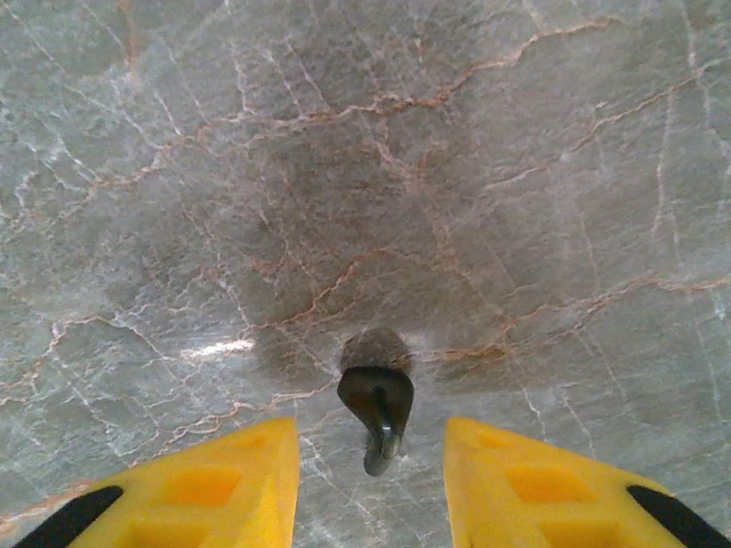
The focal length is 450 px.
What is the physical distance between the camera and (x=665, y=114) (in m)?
0.078

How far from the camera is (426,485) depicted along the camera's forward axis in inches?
4.54

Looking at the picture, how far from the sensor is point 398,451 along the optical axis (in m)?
0.111

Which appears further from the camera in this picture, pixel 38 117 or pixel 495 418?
pixel 495 418

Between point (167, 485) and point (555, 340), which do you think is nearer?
point (167, 485)

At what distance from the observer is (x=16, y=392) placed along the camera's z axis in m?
0.108

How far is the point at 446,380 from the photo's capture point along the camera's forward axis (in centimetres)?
10.2

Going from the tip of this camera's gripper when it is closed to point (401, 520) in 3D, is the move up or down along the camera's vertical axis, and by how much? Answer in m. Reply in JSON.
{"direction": "down", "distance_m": 0.033}

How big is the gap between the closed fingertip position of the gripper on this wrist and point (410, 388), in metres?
0.014

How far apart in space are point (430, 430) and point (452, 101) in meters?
0.075

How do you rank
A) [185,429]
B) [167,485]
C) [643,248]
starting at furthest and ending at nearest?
[185,429], [643,248], [167,485]

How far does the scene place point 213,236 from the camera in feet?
0.296

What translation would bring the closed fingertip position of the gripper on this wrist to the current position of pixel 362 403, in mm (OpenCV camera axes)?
(-2, -6, 4)

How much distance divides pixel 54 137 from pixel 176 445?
0.077 metres

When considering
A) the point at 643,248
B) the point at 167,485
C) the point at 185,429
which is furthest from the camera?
the point at 185,429

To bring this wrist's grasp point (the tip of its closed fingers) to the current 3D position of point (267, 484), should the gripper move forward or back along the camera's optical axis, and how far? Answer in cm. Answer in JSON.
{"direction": "back", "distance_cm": 2.6}

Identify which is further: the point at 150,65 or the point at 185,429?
the point at 185,429

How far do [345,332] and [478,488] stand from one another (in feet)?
0.139

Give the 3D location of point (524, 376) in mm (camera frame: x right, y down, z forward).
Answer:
(35, 24, 101)

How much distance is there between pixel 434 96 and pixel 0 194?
3.42 inches

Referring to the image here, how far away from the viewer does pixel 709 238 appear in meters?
0.086

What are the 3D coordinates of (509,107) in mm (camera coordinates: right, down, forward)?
(25, -29, 78)

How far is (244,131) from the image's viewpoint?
82mm

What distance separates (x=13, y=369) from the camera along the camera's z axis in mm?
105

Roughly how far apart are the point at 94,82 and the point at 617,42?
9.1cm

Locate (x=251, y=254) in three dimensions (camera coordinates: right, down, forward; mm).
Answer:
(-24, -3, 91)

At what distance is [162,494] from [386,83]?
0.074 metres
